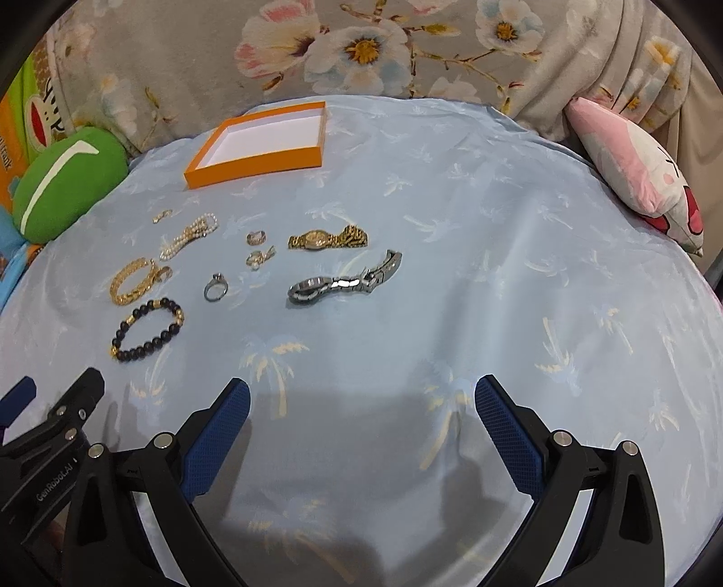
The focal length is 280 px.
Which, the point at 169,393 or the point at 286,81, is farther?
the point at 286,81

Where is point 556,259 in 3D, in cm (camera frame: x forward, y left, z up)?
(21.7, -18.3, 4.2)

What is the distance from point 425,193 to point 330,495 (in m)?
0.288

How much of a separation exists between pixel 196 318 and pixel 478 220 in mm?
262

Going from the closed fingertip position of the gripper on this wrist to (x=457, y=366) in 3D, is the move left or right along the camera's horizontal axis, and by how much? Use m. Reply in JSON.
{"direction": "right", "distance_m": 0.052}

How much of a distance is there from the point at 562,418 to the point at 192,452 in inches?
6.99

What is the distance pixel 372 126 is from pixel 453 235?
31.4 cm

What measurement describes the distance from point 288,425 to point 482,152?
0.447 metres

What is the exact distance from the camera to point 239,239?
0.779 feet

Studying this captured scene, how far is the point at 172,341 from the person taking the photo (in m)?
0.163

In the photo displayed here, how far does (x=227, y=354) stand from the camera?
15.8 cm

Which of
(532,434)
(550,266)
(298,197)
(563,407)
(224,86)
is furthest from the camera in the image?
(224,86)

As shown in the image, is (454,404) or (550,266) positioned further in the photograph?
(550,266)

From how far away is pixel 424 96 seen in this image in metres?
0.492

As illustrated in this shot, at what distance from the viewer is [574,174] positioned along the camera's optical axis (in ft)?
1.270

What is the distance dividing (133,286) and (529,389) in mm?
329

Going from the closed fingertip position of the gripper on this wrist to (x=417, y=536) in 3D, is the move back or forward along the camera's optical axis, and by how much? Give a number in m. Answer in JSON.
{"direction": "back", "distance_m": 0.037}

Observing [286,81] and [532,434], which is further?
[286,81]

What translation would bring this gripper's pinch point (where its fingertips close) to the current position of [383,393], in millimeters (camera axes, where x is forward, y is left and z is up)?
(13, -10, -11)

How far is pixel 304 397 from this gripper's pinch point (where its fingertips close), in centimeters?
3.7

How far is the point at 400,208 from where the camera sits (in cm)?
26.6

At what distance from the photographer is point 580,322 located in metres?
0.166

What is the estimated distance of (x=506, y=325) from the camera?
165mm

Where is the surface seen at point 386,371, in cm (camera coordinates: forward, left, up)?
(15.1, -1.3, -3.7)

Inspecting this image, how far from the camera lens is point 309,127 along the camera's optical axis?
41.9cm

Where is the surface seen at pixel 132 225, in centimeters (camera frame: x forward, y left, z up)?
(28.4, 32.5, 11.1)

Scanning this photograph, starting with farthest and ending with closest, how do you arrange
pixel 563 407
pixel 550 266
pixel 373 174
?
1. pixel 373 174
2. pixel 550 266
3. pixel 563 407
